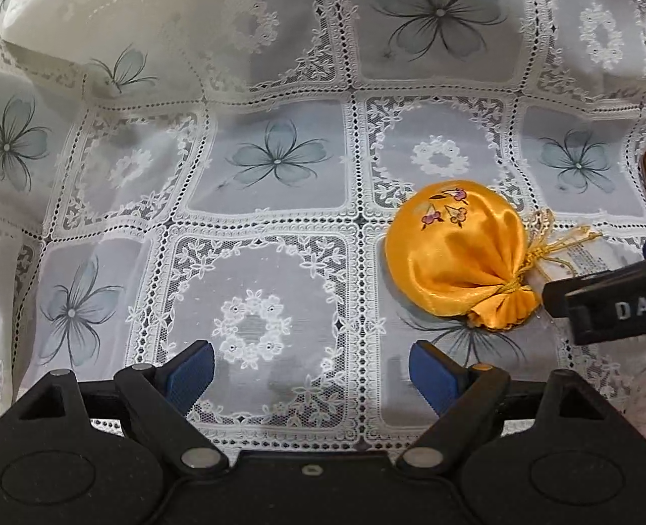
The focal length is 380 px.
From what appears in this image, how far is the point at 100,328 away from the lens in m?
0.199

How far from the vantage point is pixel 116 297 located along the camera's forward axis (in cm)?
21.0

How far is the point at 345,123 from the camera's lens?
27.5 cm

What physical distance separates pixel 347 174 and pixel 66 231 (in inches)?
8.67

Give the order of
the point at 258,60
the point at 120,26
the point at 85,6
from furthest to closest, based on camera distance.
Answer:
the point at 258,60 → the point at 120,26 → the point at 85,6

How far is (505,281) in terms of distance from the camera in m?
0.177

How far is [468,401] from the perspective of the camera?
79mm

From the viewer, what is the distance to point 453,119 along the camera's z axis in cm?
26.1

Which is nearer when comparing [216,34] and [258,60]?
[216,34]

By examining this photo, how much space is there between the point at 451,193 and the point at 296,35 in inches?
5.65

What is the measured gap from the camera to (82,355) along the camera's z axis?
19.0cm

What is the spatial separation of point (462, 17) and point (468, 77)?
2.00 inches

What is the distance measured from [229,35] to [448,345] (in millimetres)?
239

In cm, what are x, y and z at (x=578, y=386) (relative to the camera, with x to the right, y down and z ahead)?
(6.6, 3.2, 7.7)

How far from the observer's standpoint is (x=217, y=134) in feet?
0.941

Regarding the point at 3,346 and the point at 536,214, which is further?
the point at 536,214

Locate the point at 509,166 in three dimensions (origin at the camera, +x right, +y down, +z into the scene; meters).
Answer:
(0.143, -0.073, 0.256)

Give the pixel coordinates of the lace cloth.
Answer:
[270, 172]
